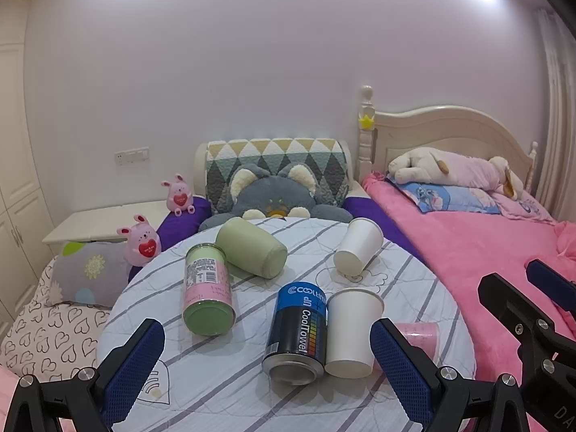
If the pink cup at [423, 335] were nudged slightly rightward in the image, would it get farther sideways from the grey plush cat? yes
On the horizontal interval spanning the centers of the green cup at [251, 248] and the pink cup at [423, 335], which end, left or right, is the green cup at [251, 248] at? left
If each object's y is its pixel distance from the top edge of the image, which is farther from zero, the pink cup at [423, 335] or the grey plush cat? the pink cup
Would denying that the green-pink can at [208, 294] is to the right of the white paper cup at [352, 333] be a mistake? no
Seen from the camera, does reaching the white paper cup at [352, 333] from its left put the hand between the green cup at [251, 248] and the white paper cup at [352, 333]? yes
